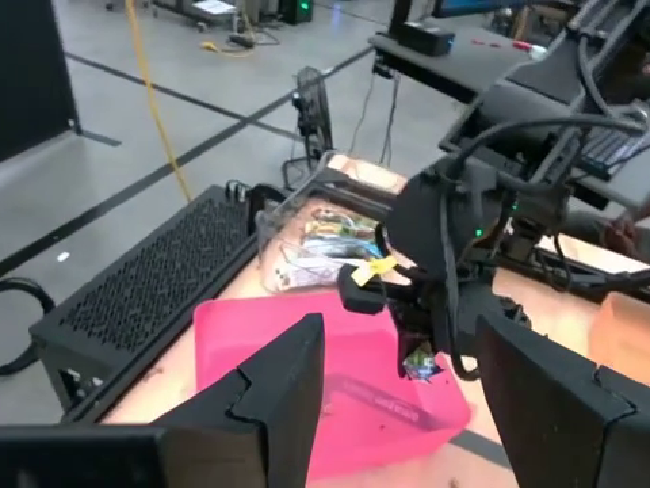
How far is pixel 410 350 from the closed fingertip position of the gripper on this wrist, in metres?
0.308

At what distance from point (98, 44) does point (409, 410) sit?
386.0cm

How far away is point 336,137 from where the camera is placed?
2.829 meters

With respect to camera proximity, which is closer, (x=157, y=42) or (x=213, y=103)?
(x=213, y=103)

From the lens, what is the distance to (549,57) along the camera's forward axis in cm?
33.2

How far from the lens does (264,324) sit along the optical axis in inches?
20.14

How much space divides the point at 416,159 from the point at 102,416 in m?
2.530

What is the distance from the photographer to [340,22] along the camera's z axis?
5.109 metres

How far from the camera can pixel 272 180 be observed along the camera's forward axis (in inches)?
93.01

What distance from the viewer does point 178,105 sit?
2.881m

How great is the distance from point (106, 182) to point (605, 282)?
2.137 metres

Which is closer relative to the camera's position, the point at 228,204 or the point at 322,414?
the point at 322,414

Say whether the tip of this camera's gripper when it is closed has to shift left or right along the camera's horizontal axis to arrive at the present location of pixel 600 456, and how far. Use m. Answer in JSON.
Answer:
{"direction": "right", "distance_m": 0.020}

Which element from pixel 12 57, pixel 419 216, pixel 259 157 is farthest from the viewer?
pixel 259 157

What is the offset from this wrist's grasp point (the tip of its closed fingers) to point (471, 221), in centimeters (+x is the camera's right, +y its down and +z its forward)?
(7.5, -3.4, 16.2)

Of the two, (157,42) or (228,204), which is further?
(157,42)

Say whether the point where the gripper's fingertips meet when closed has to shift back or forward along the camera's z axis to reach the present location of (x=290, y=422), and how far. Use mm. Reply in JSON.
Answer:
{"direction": "back", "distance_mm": 36}

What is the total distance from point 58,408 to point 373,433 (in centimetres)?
117.7

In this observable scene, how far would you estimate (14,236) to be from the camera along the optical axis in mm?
1799

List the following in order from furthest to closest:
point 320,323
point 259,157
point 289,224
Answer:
1. point 259,157
2. point 289,224
3. point 320,323

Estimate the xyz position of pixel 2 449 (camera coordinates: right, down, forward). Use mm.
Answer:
(-26, 16, 37)

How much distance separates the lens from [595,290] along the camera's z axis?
0.664 meters

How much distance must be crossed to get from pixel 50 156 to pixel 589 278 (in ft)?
7.927

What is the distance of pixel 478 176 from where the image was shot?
267mm

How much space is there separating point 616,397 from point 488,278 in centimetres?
30.3

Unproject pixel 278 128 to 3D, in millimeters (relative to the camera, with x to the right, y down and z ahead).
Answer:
(-294, -741, 2843)

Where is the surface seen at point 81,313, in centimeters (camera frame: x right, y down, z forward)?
(-45.8, 13.2, 85.7)
